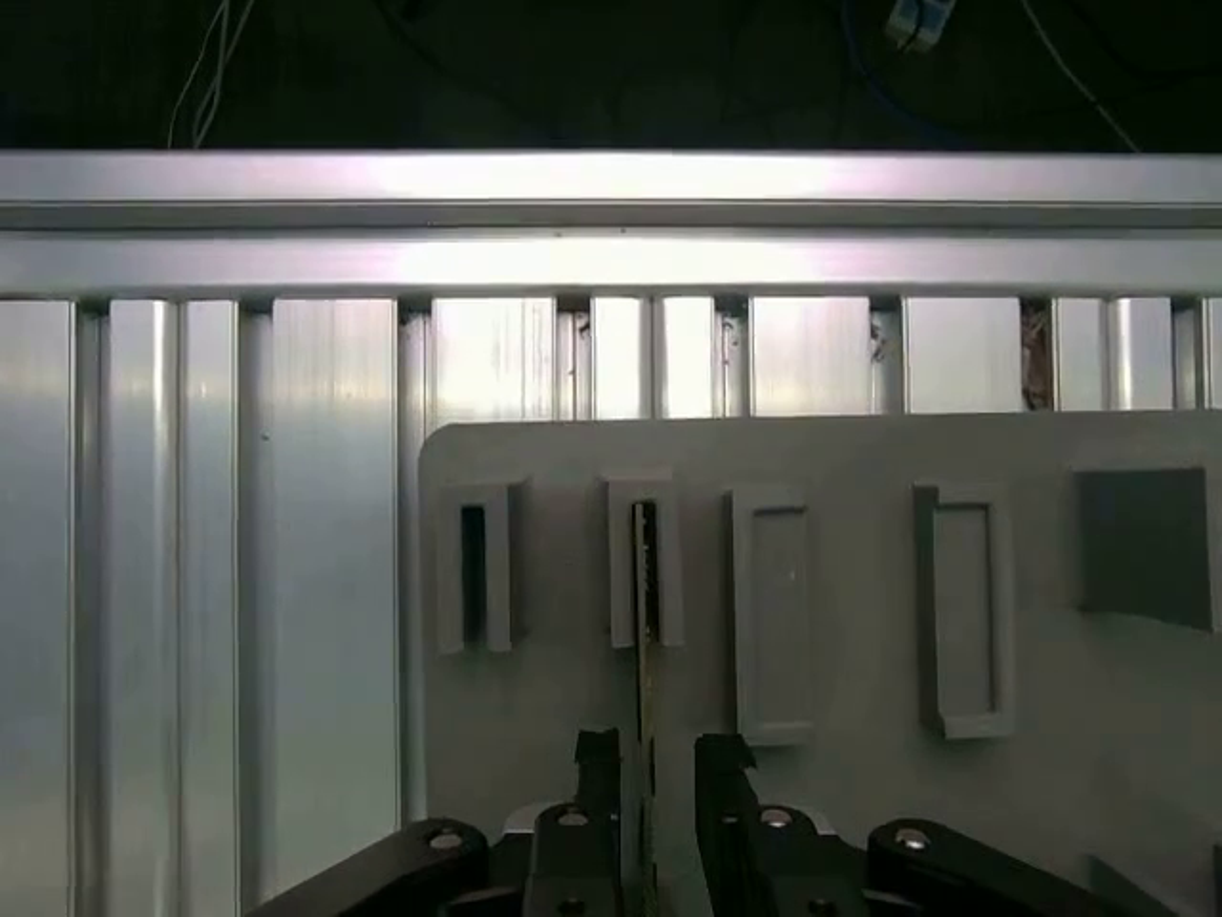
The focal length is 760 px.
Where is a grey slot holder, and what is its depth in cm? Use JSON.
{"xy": [951, 619], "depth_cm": 17.5}
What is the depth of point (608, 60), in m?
1.021
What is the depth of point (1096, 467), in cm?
18.6
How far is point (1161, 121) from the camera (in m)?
1.052
